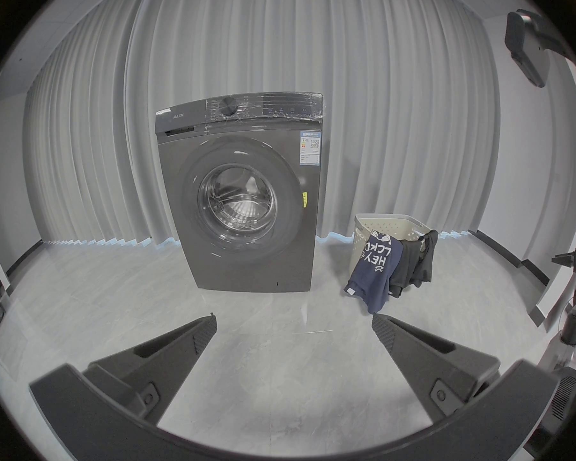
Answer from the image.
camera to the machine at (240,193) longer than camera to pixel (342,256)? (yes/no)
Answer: No.
